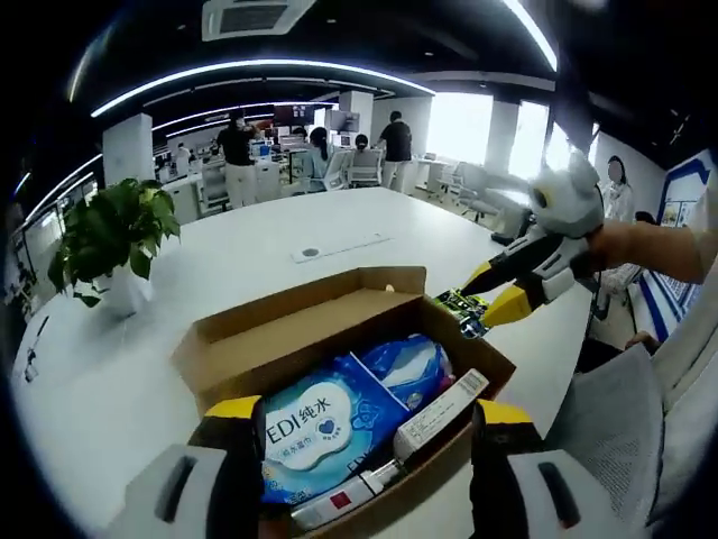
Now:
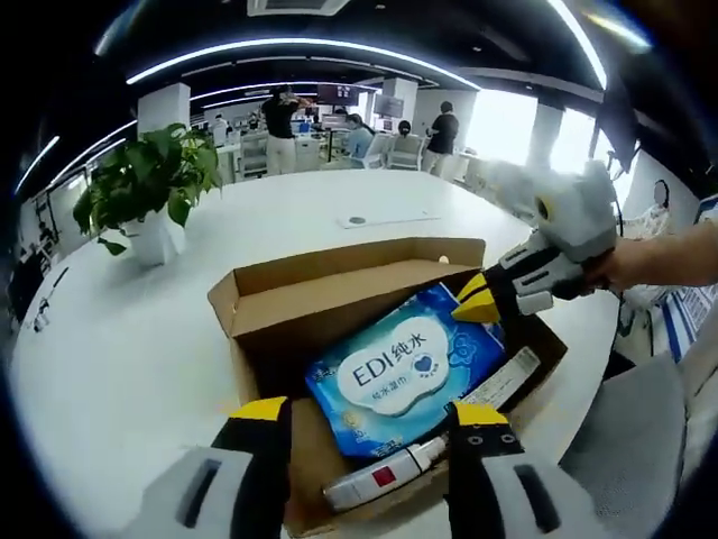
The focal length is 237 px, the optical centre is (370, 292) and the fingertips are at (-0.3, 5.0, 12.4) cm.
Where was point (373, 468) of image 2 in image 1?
[330, 494]
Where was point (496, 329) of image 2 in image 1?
[439, 356]
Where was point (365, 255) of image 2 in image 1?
[315, 292]
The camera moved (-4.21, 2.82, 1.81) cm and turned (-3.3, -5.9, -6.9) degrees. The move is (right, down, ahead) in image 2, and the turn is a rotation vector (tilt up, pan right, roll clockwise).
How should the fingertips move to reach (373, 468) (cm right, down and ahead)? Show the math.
Match in image 1: (330, 494)
Lens distortion: too large to triangulate
Depth ≈ 15.0 cm
Right of the camera ≈ 0.2 cm
Down from the camera ≈ 13.9 cm
Offset = (right, down, depth) - fingertips = (0.2, 13.9, 15.0) - (-0.3, 5.0, 12.4) = (0.5, 8.9, 2.6) cm
Is that point where the fingertips would close? no
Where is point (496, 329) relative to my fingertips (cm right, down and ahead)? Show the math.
Match in image 1: (439, 356)
Lens distortion: too large to triangulate
Depth ≈ 23.1 cm
Right of the camera ≈ 13.8 cm
Down from the camera ≈ 4.0 cm
Offset = (right, down, depth) - fingertips = (13.8, 4.0, 23.1) - (-0.3, 5.0, 12.4) = (14.1, -1.0, 10.7) cm
Is that point where the fingertips would close? no
